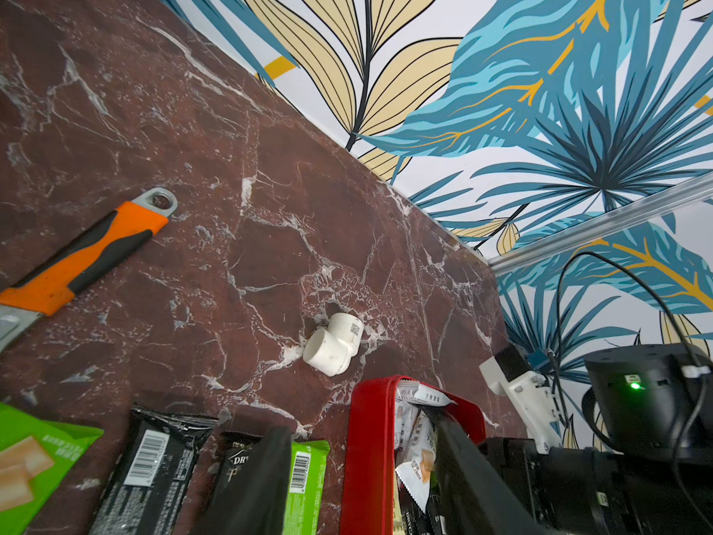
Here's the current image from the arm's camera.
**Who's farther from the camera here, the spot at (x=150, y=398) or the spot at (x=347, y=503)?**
Between the spot at (x=150, y=398) and the spot at (x=347, y=503), the more distant from the lens is the spot at (x=347, y=503).

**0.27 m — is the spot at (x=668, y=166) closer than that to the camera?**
no

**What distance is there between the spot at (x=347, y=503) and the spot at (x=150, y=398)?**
A straight line from the spot at (x=347, y=503) to the spot at (x=150, y=398) would be 0.190 m long.

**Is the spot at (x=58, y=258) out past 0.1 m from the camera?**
yes

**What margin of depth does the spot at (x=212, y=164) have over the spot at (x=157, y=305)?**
The spot at (x=212, y=164) sits deeper in the scene than the spot at (x=157, y=305), by 0.070 m.

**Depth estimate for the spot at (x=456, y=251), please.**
The spot at (x=456, y=251) has a depth from the camera of 0.645 m.

